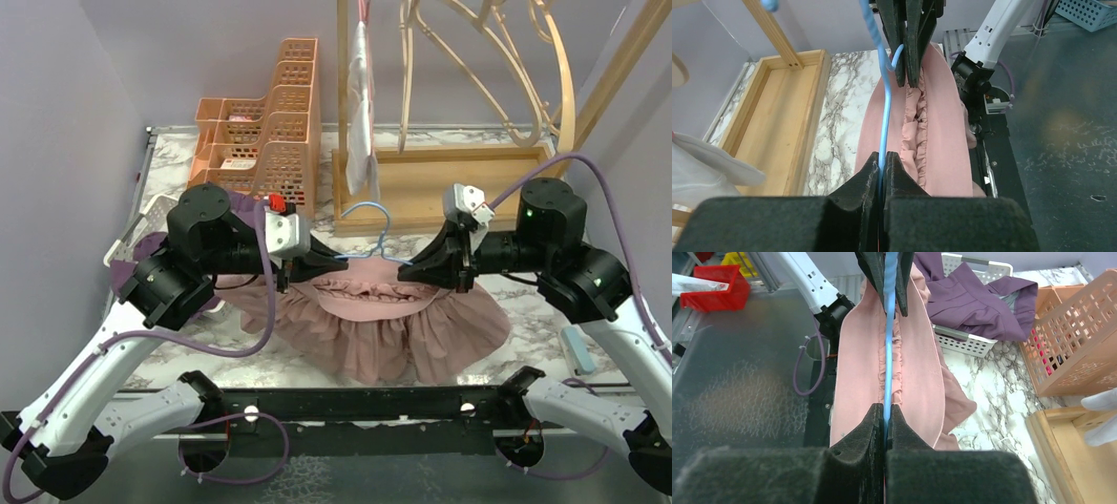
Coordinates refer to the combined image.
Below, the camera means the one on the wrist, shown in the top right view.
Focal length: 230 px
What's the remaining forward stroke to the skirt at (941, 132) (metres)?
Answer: about 0.057 metres
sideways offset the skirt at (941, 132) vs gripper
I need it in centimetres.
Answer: 5.1 centimetres right
